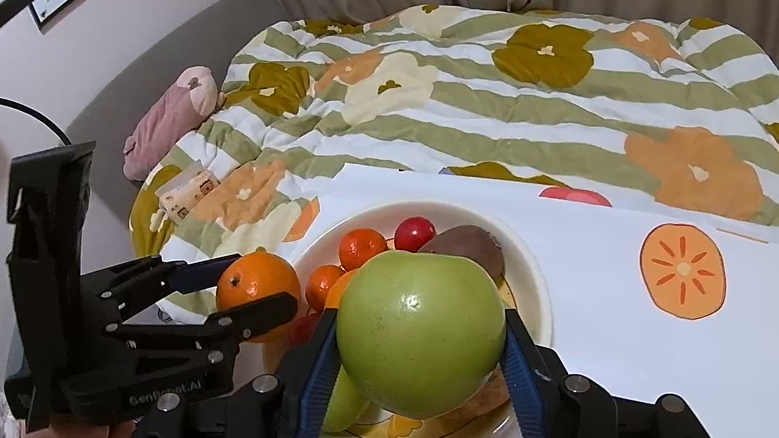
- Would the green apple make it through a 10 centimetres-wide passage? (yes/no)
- Yes
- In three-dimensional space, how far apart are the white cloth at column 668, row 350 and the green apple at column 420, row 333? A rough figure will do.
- 20 centimetres
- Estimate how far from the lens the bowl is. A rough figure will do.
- 20 centimetres
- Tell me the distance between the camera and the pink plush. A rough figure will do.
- 76 centimetres
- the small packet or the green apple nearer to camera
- The green apple
